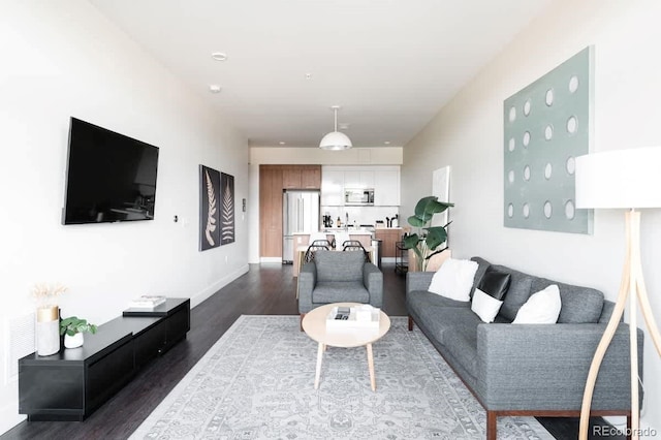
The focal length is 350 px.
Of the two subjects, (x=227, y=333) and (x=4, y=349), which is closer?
(x=4, y=349)

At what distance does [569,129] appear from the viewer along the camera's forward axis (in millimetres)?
2549

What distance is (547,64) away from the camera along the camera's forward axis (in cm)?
283

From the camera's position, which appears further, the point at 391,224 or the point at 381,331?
the point at 391,224

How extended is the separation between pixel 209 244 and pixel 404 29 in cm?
399

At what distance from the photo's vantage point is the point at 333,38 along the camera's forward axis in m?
3.35

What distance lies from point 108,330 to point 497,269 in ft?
11.3

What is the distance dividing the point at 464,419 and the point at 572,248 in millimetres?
1445

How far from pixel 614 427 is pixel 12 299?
3827mm

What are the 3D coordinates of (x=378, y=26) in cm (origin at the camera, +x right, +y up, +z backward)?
(43, 174, -314)

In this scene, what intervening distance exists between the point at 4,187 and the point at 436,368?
10.9ft

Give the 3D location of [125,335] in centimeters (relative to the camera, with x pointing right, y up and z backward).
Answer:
(-156, -87, -265)

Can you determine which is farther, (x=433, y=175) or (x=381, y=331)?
(x=433, y=175)

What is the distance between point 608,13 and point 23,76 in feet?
12.4

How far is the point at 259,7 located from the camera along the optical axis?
285 centimetres

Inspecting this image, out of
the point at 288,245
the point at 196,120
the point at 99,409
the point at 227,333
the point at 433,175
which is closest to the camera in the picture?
the point at 99,409

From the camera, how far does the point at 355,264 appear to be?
4.50 m

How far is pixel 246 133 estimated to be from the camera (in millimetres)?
7305

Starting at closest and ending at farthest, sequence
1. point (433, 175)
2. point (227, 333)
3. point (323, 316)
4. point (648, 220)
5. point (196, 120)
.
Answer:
point (648, 220)
point (323, 316)
point (227, 333)
point (196, 120)
point (433, 175)

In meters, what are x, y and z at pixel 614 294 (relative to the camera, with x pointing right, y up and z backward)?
(1.78, -0.47, -2.19)

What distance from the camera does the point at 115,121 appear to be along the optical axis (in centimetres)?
318

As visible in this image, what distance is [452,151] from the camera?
201 inches

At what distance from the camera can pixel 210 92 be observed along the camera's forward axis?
4832mm
